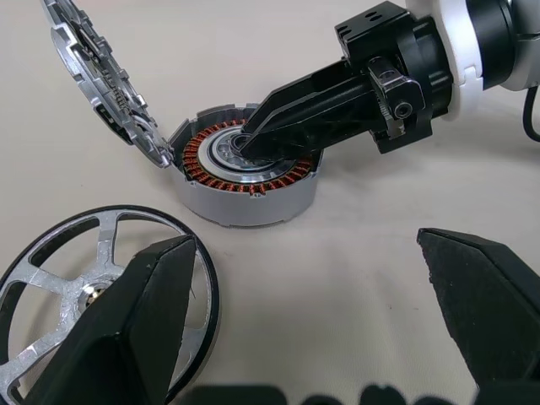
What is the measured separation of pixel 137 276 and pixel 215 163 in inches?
4.32

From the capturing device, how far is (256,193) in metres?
0.16

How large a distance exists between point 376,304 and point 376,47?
0.369 ft

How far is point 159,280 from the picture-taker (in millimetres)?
74

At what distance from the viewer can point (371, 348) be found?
0.448ft

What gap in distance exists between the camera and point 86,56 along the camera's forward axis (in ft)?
0.38

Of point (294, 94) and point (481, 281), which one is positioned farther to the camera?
point (294, 94)

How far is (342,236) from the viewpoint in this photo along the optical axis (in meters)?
0.18

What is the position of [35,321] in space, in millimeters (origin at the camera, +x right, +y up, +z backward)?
(-96, -48, -135)

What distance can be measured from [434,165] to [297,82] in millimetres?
105

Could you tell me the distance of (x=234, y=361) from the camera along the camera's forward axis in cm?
12.7

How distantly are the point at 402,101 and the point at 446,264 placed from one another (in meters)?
0.07

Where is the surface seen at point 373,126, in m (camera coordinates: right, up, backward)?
(0.048, 0.036, -0.155)

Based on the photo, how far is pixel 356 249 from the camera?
17.2 cm

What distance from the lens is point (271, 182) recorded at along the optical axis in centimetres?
16.7

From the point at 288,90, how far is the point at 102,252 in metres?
0.12

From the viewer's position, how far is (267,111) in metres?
0.18

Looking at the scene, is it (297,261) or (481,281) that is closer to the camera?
(481,281)

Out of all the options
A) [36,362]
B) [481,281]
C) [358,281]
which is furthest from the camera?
[358,281]

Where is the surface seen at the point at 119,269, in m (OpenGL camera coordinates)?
(-0.056, -0.024, -0.122)

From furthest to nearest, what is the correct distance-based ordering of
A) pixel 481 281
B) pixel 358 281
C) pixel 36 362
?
pixel 358 281, pixel 36 362, pixel 481 281
